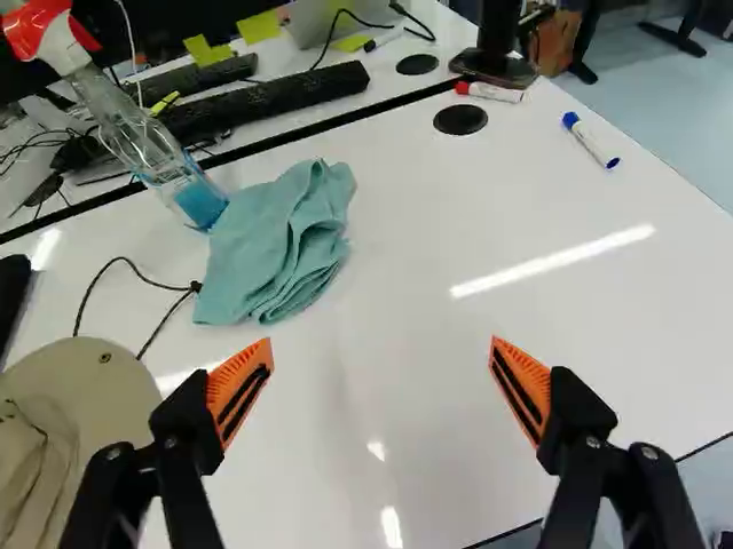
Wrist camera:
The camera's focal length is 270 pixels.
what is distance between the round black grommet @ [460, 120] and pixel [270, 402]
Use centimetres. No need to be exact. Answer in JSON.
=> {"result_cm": 51}
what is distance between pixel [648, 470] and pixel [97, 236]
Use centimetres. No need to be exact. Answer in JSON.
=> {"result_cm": 68}
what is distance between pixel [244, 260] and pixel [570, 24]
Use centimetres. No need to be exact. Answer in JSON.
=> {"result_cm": 220}
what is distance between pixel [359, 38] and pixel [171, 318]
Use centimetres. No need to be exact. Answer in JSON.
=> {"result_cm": 77}
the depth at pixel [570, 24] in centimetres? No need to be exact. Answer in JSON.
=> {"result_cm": 147}
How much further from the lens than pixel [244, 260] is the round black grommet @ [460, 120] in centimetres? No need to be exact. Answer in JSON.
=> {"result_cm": 12}
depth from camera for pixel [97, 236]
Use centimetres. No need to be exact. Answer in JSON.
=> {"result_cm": 45}
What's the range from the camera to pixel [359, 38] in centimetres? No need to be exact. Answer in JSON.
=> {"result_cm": 67}
